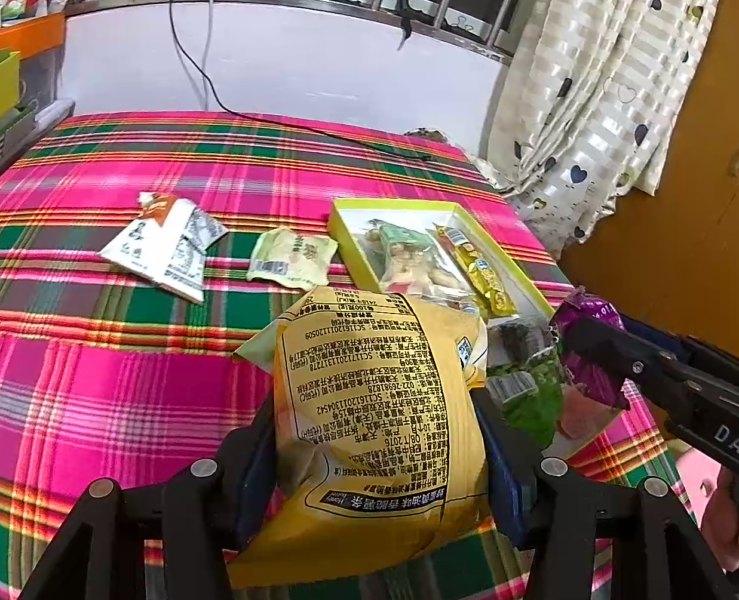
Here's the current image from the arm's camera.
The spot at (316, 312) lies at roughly 9 cm from the camera.
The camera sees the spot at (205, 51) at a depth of 57 cm.
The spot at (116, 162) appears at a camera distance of 36 cm.
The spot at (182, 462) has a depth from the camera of 17 cm.
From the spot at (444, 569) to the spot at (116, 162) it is 52 cm.
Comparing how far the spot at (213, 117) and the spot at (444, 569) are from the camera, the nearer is the spot at (444, 569).
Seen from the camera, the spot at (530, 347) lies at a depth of 26 cm.
